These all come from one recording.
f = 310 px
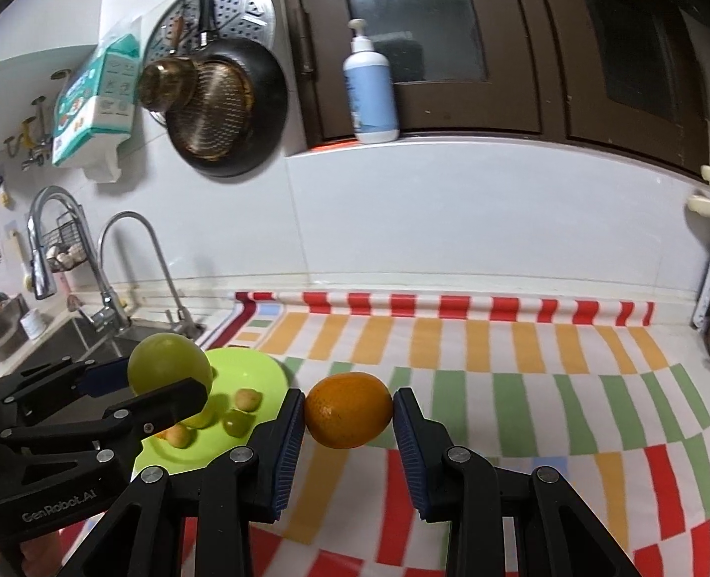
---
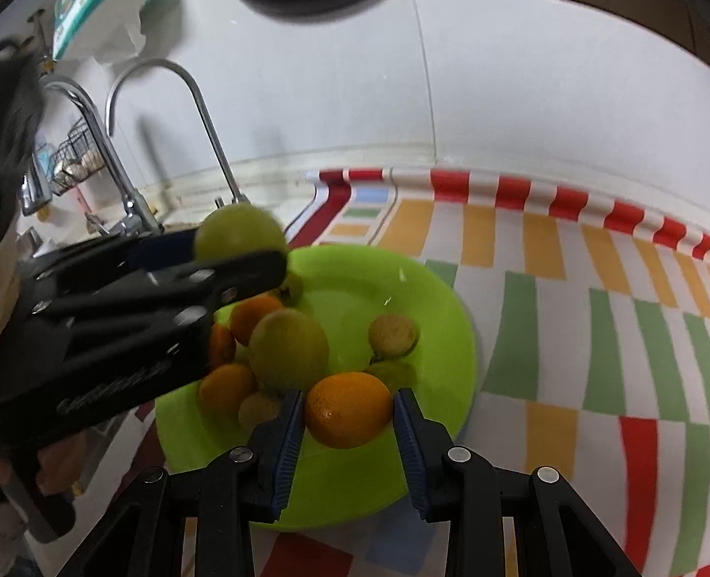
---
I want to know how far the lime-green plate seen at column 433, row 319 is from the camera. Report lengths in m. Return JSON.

{"answer_m": 0.19}

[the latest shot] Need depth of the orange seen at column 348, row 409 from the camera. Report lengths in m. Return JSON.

{"answer_m": 0.10}

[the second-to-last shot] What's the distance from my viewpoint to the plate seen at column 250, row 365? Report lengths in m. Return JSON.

{"answer_m": 0.37}

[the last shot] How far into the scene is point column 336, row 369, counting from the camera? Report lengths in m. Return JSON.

{"answer_m": 0.19}

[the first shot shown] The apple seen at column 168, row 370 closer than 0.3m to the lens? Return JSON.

{"answer": true}

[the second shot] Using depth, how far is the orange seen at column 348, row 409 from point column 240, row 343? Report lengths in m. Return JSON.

{"answer_m": 0.12}

